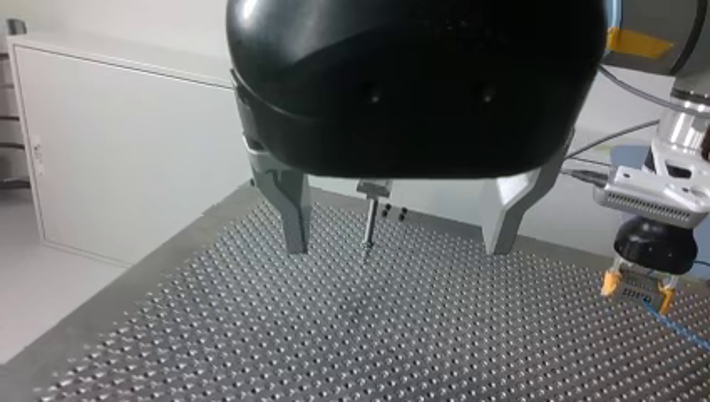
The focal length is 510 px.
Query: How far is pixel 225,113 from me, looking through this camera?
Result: 1.40 meters
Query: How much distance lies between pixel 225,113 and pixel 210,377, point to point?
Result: 1.04 meters
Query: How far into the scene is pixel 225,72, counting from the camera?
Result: 1.42 meters
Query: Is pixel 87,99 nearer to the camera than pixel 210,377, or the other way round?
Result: pixel 210,377
